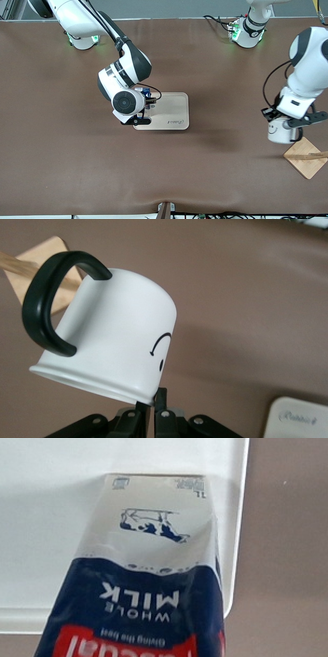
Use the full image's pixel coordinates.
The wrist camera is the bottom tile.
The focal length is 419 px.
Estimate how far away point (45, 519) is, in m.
0.316
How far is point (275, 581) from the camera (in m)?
0.351
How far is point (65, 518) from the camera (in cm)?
31.5
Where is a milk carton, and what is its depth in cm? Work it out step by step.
Position in the image: (144, 638)
Edge pixels: (42, 636), (223, 636)
Apparent span = 223 - 42 = 181 px
Real span: about 7.1 cm
Distance from the camera = focal length * real span / apparent span = 419 * 7.1 / 181 = 16.4 cm
